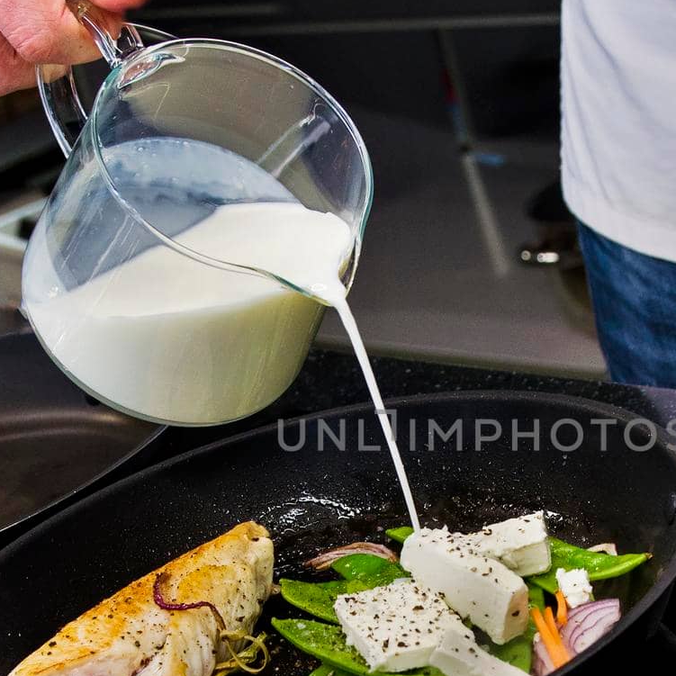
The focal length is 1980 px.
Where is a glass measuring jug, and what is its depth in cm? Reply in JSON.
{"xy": [193, 224], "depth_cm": 66.8}
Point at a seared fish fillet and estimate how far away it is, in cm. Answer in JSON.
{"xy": [140, 655], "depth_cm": 66.2}
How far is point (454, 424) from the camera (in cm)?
74.7
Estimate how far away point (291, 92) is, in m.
0.680
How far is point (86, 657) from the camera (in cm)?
65.1
